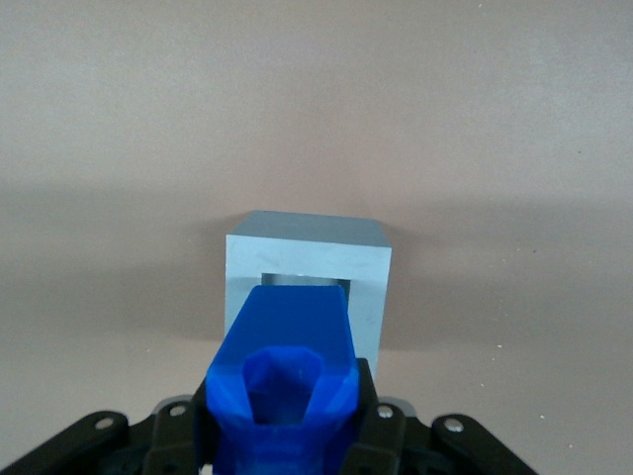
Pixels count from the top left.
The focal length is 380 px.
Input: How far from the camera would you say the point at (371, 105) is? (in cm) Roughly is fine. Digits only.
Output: 26
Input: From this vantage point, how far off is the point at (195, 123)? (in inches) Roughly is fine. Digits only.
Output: 11
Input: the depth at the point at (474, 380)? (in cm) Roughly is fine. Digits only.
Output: 31
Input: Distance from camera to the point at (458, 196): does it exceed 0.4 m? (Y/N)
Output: N
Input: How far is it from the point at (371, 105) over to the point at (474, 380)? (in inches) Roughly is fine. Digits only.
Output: 9
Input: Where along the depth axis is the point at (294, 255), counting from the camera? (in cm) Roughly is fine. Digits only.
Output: 21
